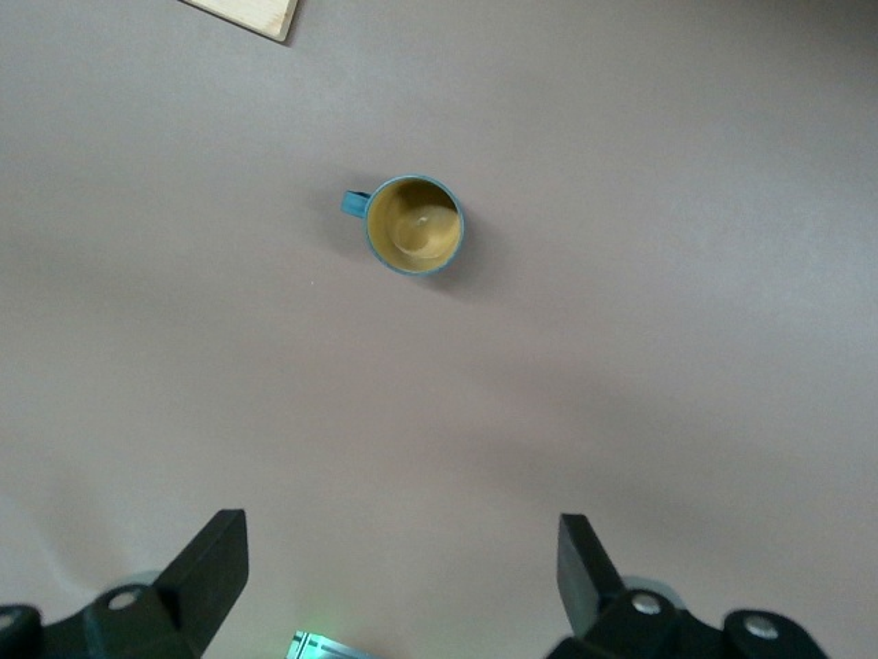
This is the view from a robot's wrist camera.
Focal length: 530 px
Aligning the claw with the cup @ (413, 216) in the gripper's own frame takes 1.4 cm left and 13.1 cm up.
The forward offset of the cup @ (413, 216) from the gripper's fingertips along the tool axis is 38.2 cm.
